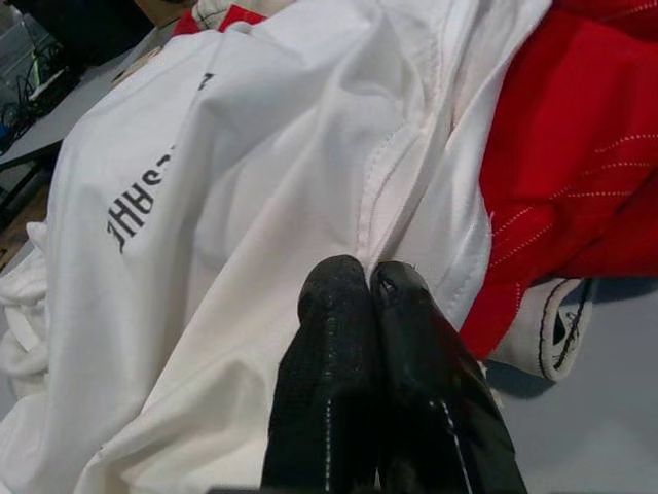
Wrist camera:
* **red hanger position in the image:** can't see any red hanger
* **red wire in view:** false
* **viewer distance to the white shirt seen at (258, 206):** 132 mm
* **depth of pixel (409, 157):** 120 mm
* **camera range to pixel (617, 124):** 119 mm
